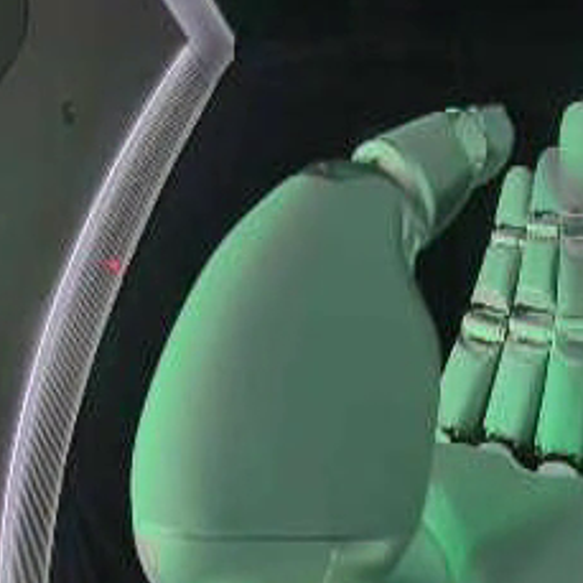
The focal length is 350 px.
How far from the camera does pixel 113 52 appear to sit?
4.514 ft

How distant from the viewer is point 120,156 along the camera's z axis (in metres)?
1.431

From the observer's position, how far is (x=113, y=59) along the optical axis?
1381 millimetres

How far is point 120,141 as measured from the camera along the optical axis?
1.435 meters

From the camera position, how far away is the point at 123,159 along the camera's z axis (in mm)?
1429

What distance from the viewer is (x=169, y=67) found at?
5.064 ft

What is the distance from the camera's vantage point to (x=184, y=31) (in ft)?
5.161

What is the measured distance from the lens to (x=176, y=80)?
5.099 feet
